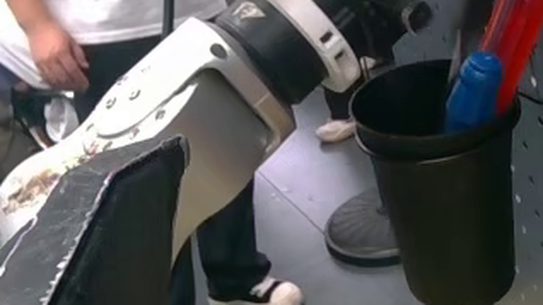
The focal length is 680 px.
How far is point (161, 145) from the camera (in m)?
0.095
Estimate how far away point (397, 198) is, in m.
0.314
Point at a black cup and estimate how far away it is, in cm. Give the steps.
Position in the image: (443, 184)
Endpoints: (386, 205), (509, 163)
Size in the image = √((509 - 386)² + (205 - 163)²) = 130 px
Physical size ≈ 6.2 cm
Distance = focal length · physical size / size in the image = 680 · 6.2 / 130 = 32.4 cm
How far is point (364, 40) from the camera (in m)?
0.286
